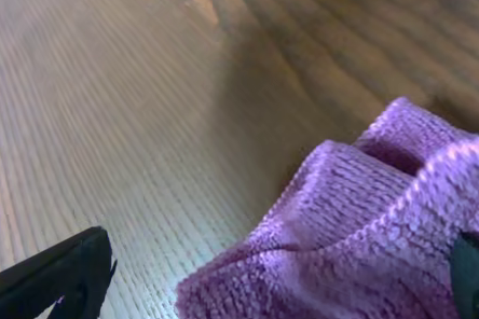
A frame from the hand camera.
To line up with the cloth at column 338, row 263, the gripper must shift right.
